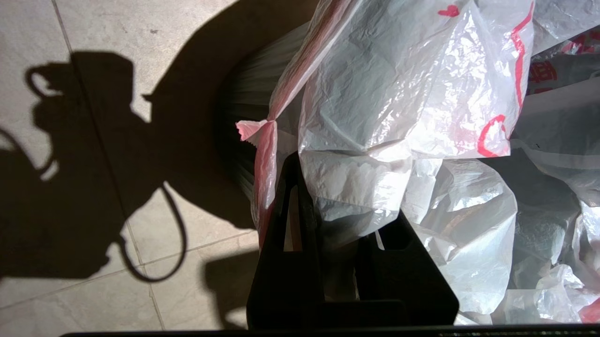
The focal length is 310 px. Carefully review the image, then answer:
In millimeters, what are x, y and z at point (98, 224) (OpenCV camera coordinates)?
(-226, 57, 338)

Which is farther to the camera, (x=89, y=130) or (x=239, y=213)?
(x=239, y=213)

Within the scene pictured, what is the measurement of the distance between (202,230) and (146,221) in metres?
0.068

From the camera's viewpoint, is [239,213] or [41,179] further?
[239,213]

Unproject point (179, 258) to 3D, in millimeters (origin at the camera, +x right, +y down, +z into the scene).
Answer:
(-154, 109, 389)

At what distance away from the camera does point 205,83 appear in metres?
0.349

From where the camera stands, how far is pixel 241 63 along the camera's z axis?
0.353 metres

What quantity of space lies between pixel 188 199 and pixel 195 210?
1.7cm

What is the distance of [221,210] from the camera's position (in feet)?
1.303

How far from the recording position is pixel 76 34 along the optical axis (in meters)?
0.289

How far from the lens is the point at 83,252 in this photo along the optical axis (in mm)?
339

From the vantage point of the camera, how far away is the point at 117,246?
353 millimetres

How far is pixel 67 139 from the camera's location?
30.7 cm

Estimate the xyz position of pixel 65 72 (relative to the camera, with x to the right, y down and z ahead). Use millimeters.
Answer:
(-228, -98, 293)

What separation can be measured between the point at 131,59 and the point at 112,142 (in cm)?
8.9

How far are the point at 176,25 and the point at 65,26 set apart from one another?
9.8 centimetres

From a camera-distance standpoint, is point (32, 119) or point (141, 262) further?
point (141, 262)

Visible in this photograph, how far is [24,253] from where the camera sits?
1.042 feet

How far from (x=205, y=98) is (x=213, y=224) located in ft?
0.525

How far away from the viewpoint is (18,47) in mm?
275

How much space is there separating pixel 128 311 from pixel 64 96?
263 mm
